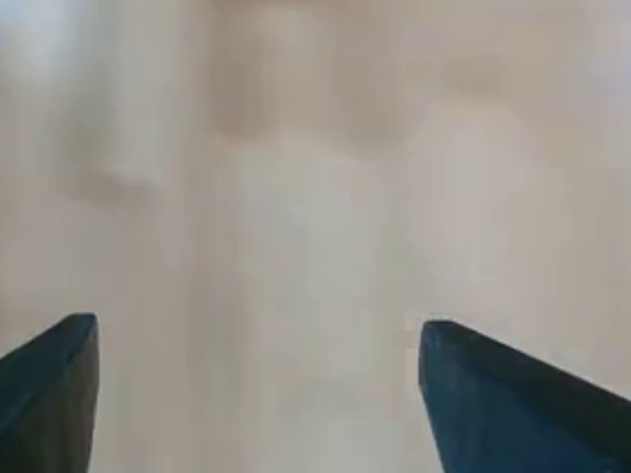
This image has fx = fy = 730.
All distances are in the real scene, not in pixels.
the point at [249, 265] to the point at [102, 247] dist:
7.5 cm
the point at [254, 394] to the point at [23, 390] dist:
18.6 cm
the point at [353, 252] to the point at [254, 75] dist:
10.4 cm
